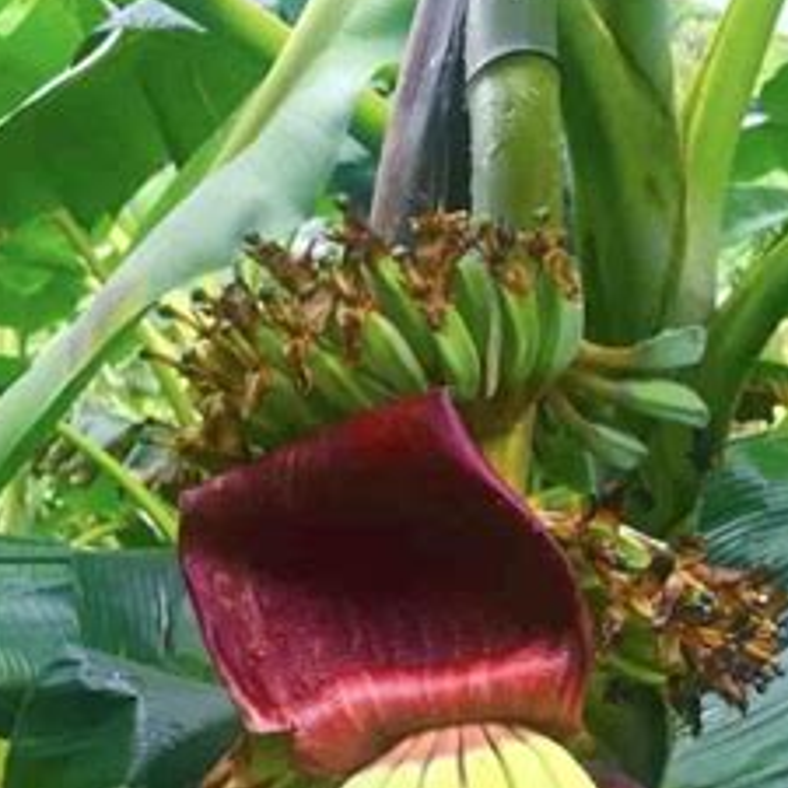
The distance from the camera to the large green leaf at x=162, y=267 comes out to 147 centimeters.
